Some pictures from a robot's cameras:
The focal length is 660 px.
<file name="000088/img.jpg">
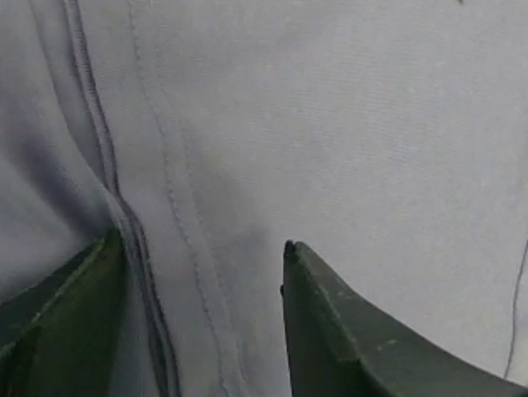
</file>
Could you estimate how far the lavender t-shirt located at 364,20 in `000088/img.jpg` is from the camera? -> 19.3 cm
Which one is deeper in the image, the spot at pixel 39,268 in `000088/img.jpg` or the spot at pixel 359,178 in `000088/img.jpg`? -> the spot at pixel 359,178 in `000088/img.jpg`
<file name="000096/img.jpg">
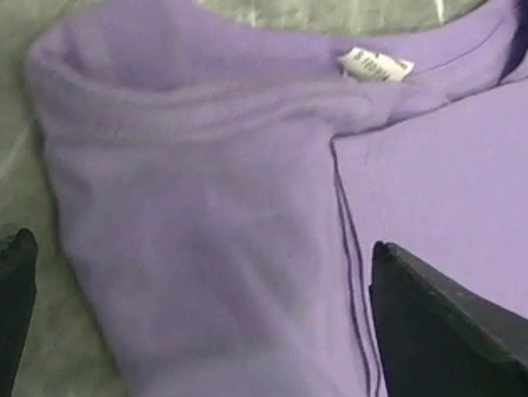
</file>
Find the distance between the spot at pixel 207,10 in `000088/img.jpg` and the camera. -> 16.5 cm
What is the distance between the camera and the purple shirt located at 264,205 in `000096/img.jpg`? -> 18.7 cm
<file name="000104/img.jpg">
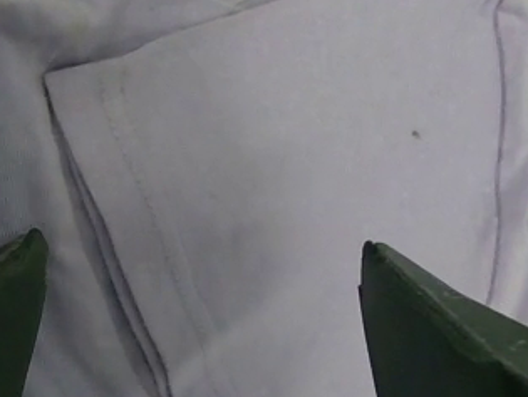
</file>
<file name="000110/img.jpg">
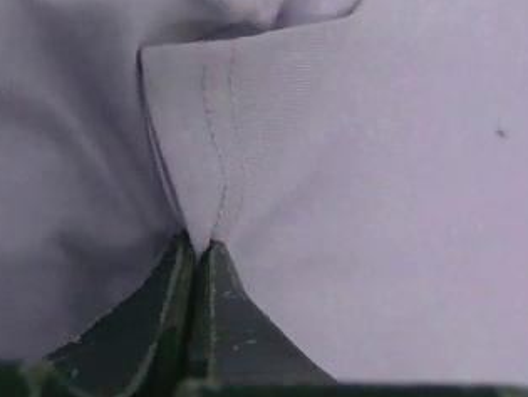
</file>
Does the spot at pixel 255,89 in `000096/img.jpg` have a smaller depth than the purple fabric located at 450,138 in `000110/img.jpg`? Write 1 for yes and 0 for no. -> 1
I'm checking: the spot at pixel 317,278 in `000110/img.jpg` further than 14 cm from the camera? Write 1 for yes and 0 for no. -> 1
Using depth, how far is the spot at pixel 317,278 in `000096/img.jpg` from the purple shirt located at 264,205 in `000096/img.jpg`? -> 3.3 cm
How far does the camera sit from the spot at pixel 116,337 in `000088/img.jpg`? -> 14.8 cm
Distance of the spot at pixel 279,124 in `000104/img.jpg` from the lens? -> 20.7 cm
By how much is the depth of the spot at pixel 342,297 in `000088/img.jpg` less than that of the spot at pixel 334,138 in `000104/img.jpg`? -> 11.3 cm
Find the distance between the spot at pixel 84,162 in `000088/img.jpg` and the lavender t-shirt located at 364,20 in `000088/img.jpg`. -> 9.4 cm
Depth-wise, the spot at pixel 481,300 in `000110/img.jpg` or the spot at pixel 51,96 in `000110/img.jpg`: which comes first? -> the spot at pixel 51,96 in `000110/img.jpg`
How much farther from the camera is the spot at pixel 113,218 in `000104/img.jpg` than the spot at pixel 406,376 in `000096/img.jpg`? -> 4.1 cm
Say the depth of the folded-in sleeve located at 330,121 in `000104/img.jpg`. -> 22.0 cm
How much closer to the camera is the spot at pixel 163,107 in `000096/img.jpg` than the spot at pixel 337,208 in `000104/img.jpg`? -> 5.8 cm
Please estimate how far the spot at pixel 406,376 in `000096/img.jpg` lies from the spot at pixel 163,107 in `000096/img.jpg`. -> 8.8 cm
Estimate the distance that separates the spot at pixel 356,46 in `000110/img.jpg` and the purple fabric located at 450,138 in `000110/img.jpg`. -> 4.8 cm
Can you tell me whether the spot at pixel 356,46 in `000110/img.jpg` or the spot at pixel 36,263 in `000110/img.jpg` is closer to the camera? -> the spot at pixel 36,263 in `000110/img.jpg`
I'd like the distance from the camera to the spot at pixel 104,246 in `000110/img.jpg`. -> 14.8 cm
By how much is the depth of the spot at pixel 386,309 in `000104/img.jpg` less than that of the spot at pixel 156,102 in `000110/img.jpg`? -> 2.2 cm
